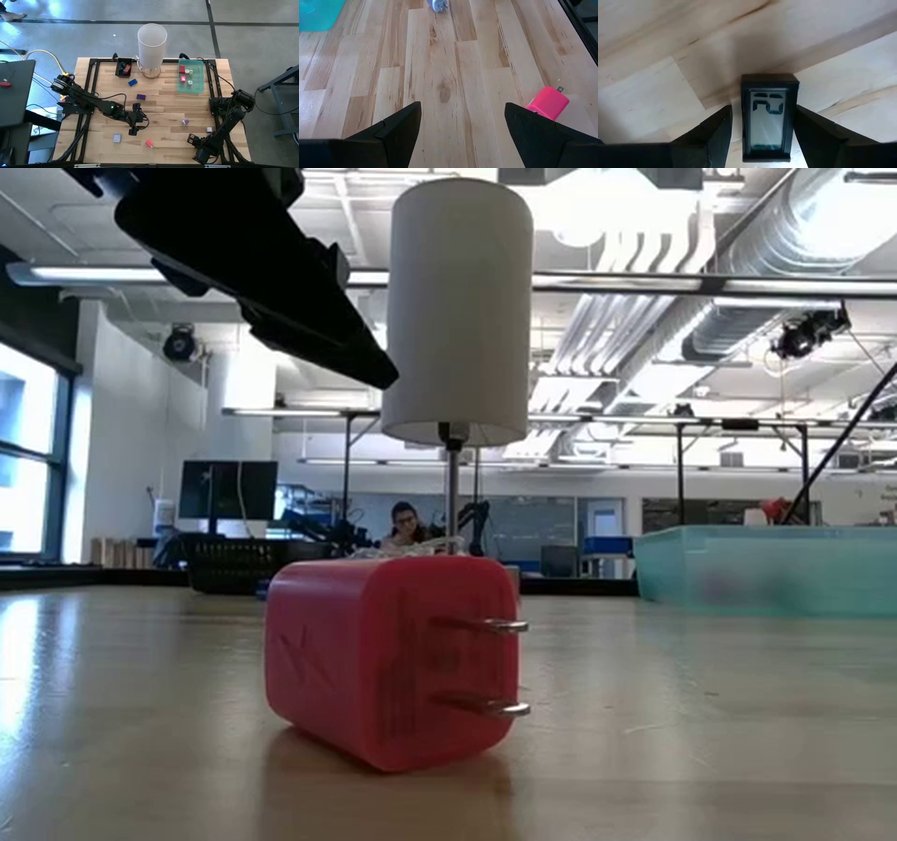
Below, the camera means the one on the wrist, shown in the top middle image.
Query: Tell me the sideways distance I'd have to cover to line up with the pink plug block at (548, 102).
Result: Should be 0.114 meters right.
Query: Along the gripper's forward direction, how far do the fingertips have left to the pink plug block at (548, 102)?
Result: Close to 0.073 meters.
